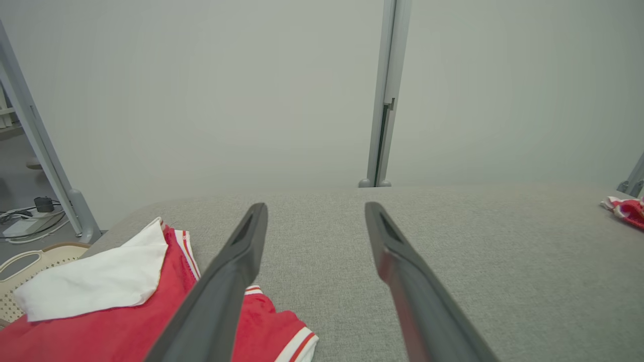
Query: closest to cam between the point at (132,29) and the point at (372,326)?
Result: point at (372,326)
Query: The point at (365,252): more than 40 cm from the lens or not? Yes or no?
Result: no
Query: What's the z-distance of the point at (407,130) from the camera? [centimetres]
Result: 76.0
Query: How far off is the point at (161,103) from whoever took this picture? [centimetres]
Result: 68.1
